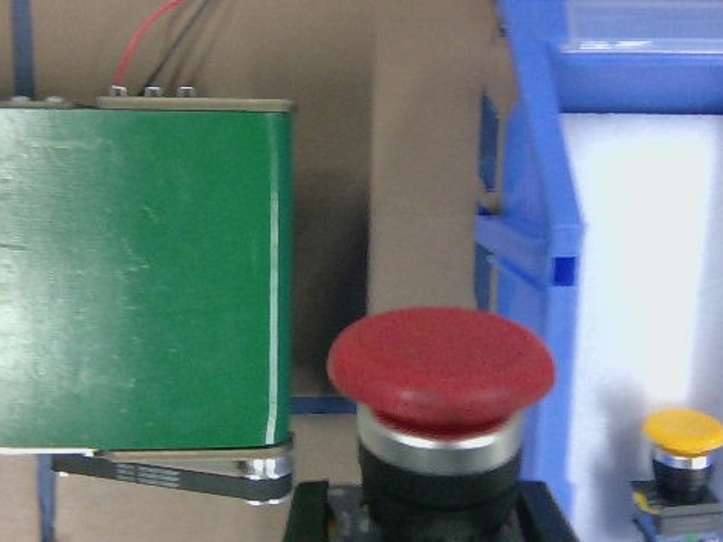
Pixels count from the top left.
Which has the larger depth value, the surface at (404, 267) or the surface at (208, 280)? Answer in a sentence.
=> The surface at (404, 267) sits farther back.
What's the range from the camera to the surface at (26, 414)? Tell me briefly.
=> Approximately 31.9cm.
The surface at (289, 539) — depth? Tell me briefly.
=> Roughly 13.2cm from the viewpoint.
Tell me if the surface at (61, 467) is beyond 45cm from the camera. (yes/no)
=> No
